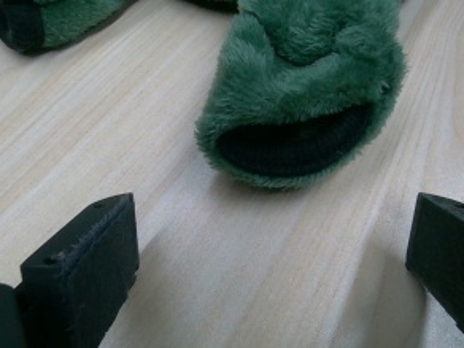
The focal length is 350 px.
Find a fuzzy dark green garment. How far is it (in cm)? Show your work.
Pixel: (307, 83)
Endpoints: (210, 93), (398, 93)
Size in pixels = 398 - 210 = 188 px
Real size ~ 5.5 cm
Distance from the camera = focal length * real size / size in pixels = 350 * 5.5 / 188 = 10.2 cm
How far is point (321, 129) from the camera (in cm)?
10.1
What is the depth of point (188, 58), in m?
0.145
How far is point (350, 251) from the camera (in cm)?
10.5
